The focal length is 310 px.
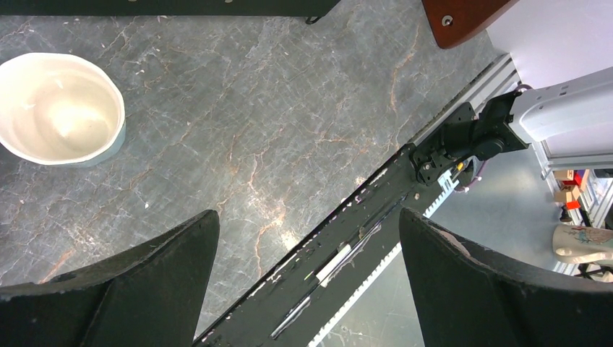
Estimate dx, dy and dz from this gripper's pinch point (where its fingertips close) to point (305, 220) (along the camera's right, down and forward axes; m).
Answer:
(-0.006, 0.046, 0.294)

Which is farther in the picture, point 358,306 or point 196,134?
point 358,306

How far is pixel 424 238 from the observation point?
11.3 centimetres

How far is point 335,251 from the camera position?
46.4 centimetres

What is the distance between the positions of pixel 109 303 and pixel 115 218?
0.314 metres

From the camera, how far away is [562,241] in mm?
741

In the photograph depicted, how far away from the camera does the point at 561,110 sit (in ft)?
1.269

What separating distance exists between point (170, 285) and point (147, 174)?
29.2cm

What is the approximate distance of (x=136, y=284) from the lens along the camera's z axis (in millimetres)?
79

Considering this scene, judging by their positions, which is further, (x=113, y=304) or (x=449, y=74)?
(x=449, y=74)

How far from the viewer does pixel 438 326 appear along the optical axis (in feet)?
0.333

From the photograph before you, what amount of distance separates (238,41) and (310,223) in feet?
0.868

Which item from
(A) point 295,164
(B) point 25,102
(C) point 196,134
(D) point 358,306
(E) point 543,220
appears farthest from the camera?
(E) point 543,220

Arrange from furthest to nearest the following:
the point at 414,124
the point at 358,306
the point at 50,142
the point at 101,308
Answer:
the point at 414,124 > the point at 358,306 > the point at 50,142 > the point at 101,308

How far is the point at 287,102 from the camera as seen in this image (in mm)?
437

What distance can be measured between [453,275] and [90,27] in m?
0.410

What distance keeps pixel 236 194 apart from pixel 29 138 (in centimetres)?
20.7

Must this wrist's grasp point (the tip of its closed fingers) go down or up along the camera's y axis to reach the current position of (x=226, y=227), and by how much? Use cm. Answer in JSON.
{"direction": "down", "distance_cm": 4.7}

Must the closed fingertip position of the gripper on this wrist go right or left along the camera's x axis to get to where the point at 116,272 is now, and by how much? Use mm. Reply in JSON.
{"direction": "left", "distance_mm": 47}

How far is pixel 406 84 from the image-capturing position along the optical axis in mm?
549

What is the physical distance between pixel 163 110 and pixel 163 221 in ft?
0.419

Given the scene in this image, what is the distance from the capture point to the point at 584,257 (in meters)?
0.700

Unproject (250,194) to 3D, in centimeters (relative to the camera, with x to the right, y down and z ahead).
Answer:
(-7.9, 2.5, 40.7)

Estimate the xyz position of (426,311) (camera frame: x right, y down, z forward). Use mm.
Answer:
(41, 49, 112)

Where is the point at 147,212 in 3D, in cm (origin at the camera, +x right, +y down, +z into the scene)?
(-18.4, 4.2, 34.9)

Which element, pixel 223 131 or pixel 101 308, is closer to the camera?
pixel 101 308

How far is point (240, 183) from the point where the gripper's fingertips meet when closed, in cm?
26.7
